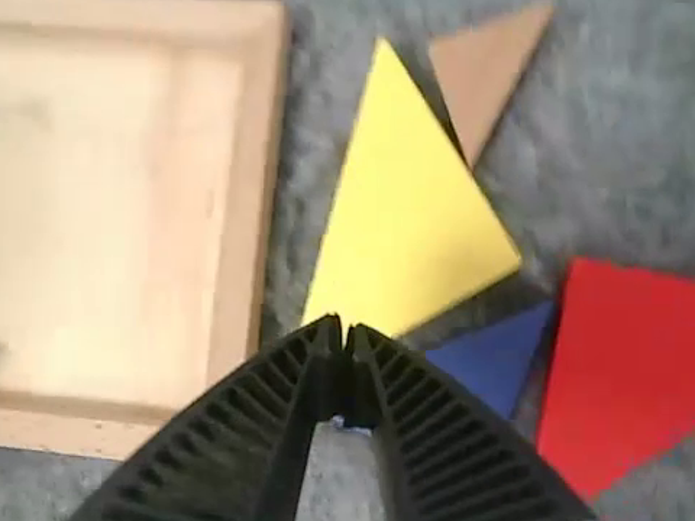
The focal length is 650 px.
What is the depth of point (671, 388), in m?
0.16
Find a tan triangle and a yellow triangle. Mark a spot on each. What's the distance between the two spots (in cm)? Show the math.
Tan triangle: at (477, 61), depth ≈ 16.7 cm
Yellow triangle: at (416, 240), depth ≈ 16.5 cm
Gap in the image plane ≈ 4.9 cm
Depth gap = 16.7 − 16.5 = 0.2 cm
Total distance = √(gap in the image plane² + depth gap²) = √(4.9² + 0.2²) = 4.9 cm
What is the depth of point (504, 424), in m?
0.10
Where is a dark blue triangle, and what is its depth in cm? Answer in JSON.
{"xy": [490, 358], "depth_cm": 16.0}
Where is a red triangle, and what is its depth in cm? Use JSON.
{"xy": [660, 353], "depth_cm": 15.7}
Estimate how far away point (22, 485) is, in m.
0.18
